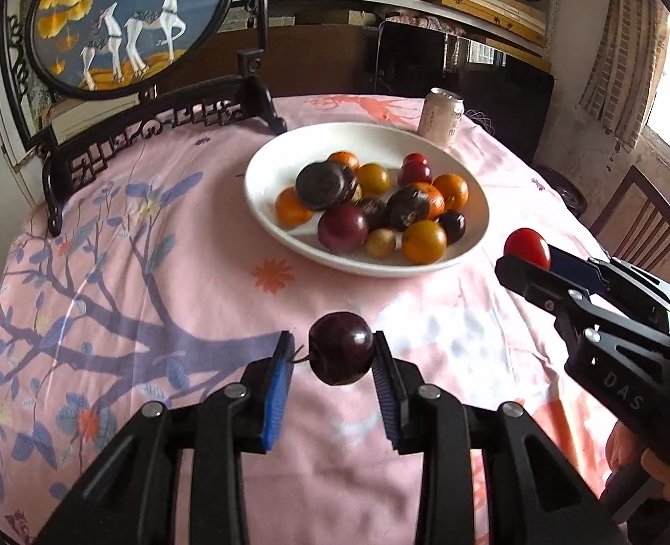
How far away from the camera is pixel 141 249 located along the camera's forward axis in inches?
9.14

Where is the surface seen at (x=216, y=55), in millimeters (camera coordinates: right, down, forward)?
(-445, -813, 760)

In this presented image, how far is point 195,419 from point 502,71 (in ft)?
7.32

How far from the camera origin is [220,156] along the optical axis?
334mm

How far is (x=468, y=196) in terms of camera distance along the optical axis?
0.27m

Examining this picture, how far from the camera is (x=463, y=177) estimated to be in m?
0.30

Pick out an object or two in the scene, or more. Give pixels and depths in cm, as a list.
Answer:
- drink can [443, 116]: 36.0 cm
- dark purple plum [340, 355]: 10.1 cm
- tomato [527, 247]: 12.5 cm
- white bowl [275, 158]: 29.7 cm

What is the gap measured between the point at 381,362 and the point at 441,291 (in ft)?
0.50

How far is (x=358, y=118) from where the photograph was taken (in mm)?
451

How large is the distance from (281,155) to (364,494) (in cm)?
33.0

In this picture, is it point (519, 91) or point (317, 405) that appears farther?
point (519, 91)

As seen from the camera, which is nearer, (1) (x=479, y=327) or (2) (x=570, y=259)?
(2) (x=570, y=259)

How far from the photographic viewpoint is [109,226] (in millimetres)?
249

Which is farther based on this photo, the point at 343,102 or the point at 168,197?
the point at 343,102

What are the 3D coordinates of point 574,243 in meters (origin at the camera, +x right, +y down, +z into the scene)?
(0.331, -0.037, 0.285)

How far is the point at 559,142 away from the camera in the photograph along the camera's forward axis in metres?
1.01

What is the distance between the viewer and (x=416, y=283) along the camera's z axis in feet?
0.76

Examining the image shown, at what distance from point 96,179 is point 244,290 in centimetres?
34.7
